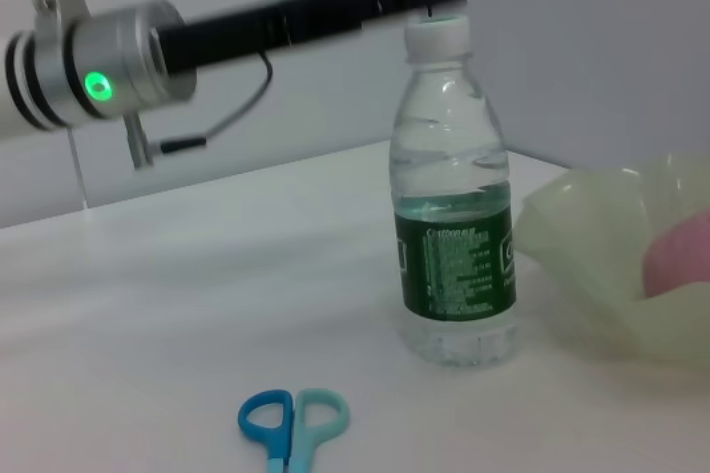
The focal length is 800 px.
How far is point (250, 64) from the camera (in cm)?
84.6
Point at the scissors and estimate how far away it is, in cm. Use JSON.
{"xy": [291, 443], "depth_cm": 37.3}
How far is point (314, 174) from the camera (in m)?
0.82
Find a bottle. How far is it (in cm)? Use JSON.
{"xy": [448, 153], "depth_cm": 39.2}
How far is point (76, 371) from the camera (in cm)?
47.4
